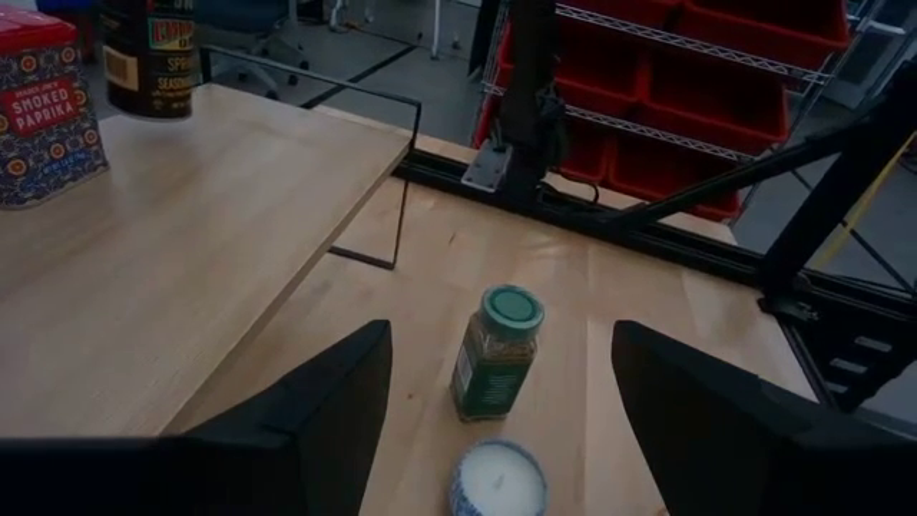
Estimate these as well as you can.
- What advance is still needed to bring the fingertips level with the green-lidded jar located at <497, 351> in cm?
= 18.2
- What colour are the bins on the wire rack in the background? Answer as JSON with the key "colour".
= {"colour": "red"}
- How far above or below the gripper's pointing line does the green-lidded jar located at <497, 351> sit in the in-hand camera in cm?
= down: 11.1
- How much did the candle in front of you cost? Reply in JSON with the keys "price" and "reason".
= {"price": null, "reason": "I can't tell what the candle cost from the photo."}
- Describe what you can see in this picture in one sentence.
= Between my two dark gripper fingers, I see a glass spice jar and a candle on a light wooden table, with a raised wooden shelf holding a tin and another container on the left, and a wire rack of bins in the background.
